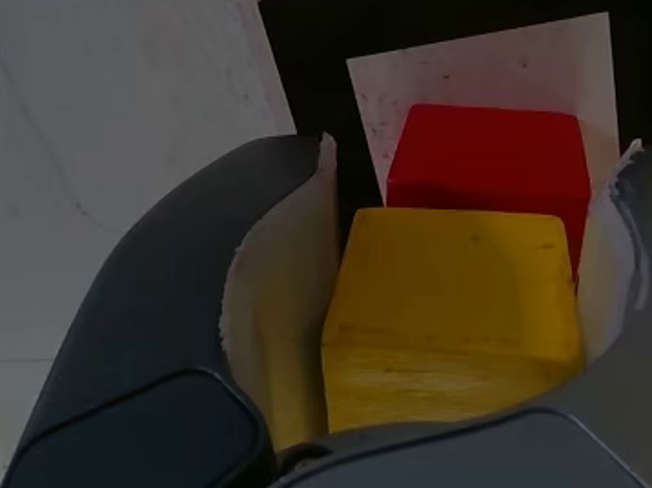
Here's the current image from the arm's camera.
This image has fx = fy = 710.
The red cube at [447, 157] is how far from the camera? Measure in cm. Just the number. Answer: 15.7
